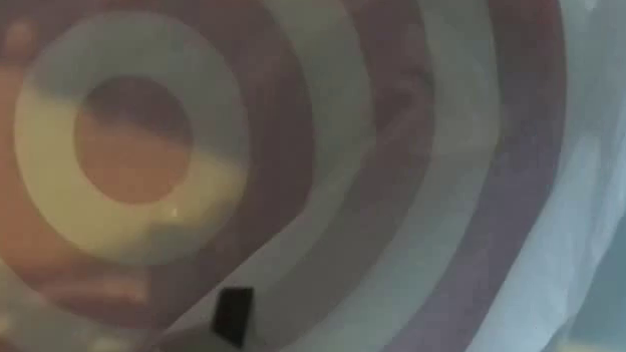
From the camera, how far is pixel [259, 271]? 25.0 cm
Tell me if pixel [276, 42] is nearer to the camera than 20 cm. True or false? false
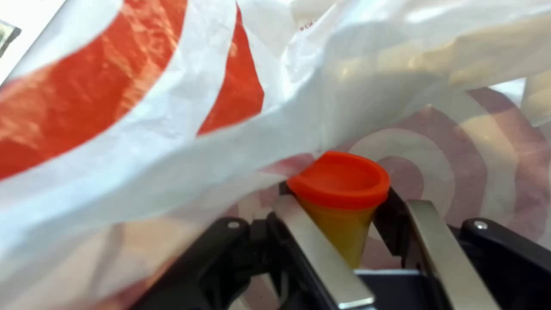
From the camera, how far is pixel [461, 152]? 23.5 cm
Tell me if pixel [513, 170] is nearer to the camera than 40 cm. True or false? true
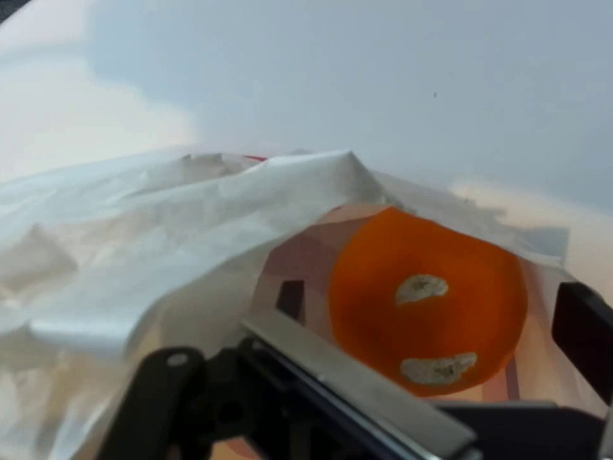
From the camera, how far is pixel [315, 43]? 19.5 cm
Tell me if pixel [39, 82] is nearer to the camera than 10 cm. True or false? false
